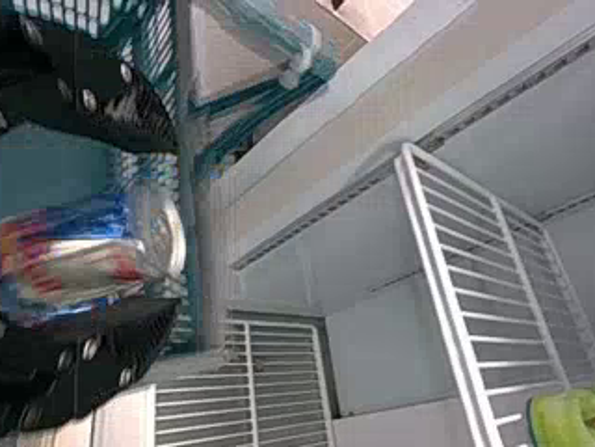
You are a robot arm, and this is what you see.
Q1. What's the camera depth reading for the point at (400, 135)?
A: 32cm B: 3cm C: 7cm D: 15cm
A1. A

Q2. Estimate the distance from the camera to the point at (343, 28).
A: 166cm B: 111cm
A2. B

Q3. Say the depth of the point at (224, 203).
A: 21cm B: 133cm C: 72cm D: 39cm
A3. D

Q4. Which lies at a shorter distance from the camera: the point at (259, 280) or the point at (378, 168)?
A: the point at (378, 168) B: the point at (259, 280)
A4. A

Q5. Please tell me the depth of the point at (581, 28) as seen from the camera.
A: 25cm B: 54cm
A5. A

Q6. Please report the distance between the lens and the point at (462, 45).
A: 25cm B: 79cm C: 45cm D: 14cm
A6. A

Q7. I'm wondering how far the point at (259, 280) is from the point at (224, 203).
A: 21cm B: 6cm C: 11cm
A7. A

Q8. how far away is the point at (400, 135) from the point at (462, 45)
A: 8cm B: 3cm C: 14cm D: 5cm
A8. A

